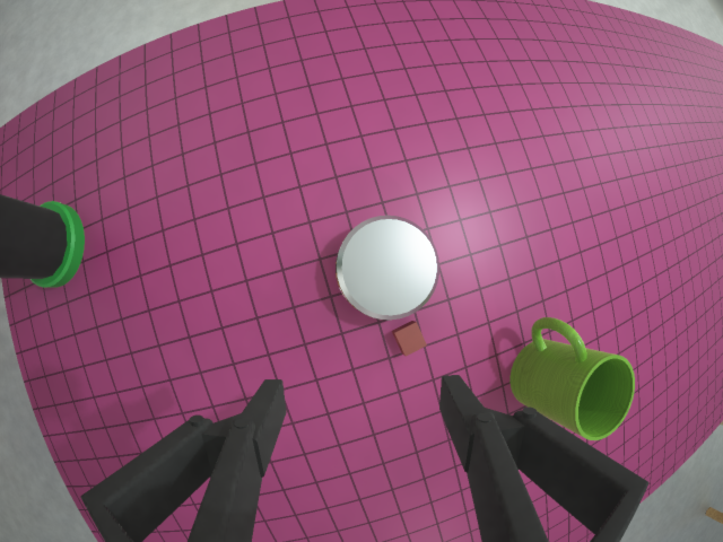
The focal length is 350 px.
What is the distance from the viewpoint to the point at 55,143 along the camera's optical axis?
0.278 m

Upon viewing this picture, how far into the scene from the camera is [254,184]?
0.303 metres

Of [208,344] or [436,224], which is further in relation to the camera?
[436,224]

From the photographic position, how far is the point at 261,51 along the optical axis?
12.15 inches

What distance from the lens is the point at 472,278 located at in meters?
0.321

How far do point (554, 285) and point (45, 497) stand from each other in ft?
6.289

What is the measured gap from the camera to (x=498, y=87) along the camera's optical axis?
336mm

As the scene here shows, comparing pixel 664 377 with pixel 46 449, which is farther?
pixel 46 449

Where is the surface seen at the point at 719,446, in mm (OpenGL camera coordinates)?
(2404, -1181, -1250)

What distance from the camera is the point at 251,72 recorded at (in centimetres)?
30.7

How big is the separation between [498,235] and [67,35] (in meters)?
1.912

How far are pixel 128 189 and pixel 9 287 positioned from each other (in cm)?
21.0

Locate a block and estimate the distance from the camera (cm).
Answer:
[409,338], 29.7 cm

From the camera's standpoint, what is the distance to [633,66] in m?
0.372

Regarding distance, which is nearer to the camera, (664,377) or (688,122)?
(664,377)

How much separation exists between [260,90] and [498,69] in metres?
0.266

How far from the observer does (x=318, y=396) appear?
0.987ft

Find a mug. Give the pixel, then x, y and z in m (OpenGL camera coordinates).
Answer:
(565,377), at (0.164, -0.086, -0.240)

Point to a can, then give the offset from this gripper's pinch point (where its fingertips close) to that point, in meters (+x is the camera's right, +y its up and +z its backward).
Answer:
(388, 268), offset (0.021, 0.051, -0.148)

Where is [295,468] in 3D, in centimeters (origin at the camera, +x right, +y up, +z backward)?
(-6.3, -18.8, -29.5)
